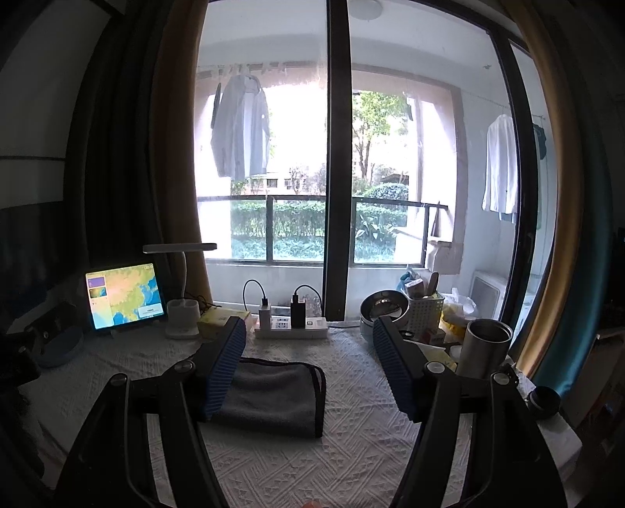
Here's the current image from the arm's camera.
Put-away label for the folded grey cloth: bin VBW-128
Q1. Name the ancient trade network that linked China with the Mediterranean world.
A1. It was the Silk Road.

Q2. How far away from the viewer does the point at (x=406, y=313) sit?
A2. 49.5 cm.

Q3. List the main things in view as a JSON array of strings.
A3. ["lit screen", "desk lamp", "power strip", "plugged-in chargers", "folded grey cloth", "metal bowl or pot", "metal cylindrical container", "basket", "tablecloth", "curtains", "glass doors", "hanging clothes", "railing", "trees and shrubs", "gripper jaws"]

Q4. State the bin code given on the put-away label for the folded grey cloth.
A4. The folded grey cloth goes in bin VBW-128.

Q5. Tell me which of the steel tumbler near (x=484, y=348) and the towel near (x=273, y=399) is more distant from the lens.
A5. The towel.

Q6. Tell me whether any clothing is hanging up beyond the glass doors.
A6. Yes, light-coloured clothing is hanging beyond the glass doors.

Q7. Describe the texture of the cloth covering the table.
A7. The pale tablecloth has a raised, quilted-looking pattern of lines running in different directions.

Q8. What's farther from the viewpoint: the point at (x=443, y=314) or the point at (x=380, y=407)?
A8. The point at (x=443, y=314).

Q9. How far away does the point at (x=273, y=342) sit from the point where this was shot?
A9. 56.3 cm.

